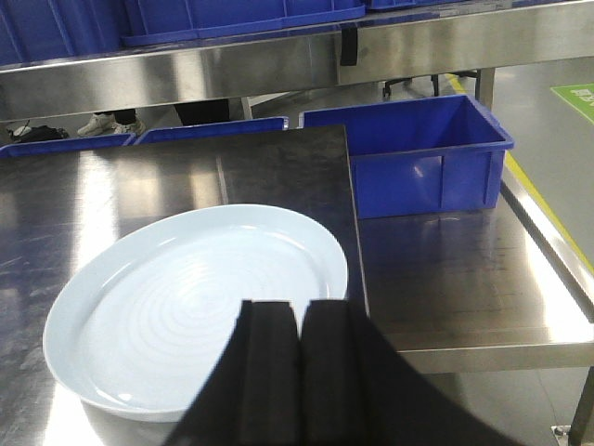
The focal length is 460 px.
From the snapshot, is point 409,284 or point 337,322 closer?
point 337,322

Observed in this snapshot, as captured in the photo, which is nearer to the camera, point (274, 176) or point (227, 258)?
point (227, 258)

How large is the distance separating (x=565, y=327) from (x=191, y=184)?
65.5 centimetres

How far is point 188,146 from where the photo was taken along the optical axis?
0.553m

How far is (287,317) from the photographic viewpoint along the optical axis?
0.105 meters

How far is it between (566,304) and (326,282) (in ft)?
2.269

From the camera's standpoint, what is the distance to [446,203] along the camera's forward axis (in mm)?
1119

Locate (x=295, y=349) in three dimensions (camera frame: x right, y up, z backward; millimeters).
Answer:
(0, -29, -95)

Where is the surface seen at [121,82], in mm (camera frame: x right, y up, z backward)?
(-202, 146, -545)

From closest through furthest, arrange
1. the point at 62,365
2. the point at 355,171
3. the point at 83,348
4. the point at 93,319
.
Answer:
the point at 62,365 < the point at 83,348 < the point at 93,319 < the point at 355,171

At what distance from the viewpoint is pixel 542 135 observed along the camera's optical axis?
1995 mm

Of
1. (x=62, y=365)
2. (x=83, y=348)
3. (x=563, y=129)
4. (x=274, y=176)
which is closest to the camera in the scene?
(x=62, y=365)

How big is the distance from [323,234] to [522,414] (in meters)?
0.995

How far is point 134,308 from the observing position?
31.1 centimetres

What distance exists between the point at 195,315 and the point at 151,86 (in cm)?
34.3

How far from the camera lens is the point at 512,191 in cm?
110.3

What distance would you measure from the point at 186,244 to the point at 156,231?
0.080ft

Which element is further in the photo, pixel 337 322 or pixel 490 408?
pixel 490 408

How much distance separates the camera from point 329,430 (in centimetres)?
7.6

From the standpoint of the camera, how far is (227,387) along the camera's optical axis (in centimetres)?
8.5

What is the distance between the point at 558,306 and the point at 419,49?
55.8 centimetres

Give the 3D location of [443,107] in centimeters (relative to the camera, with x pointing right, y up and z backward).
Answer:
(38.6, 26.3, -121.7)

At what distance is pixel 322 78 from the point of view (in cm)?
53.1
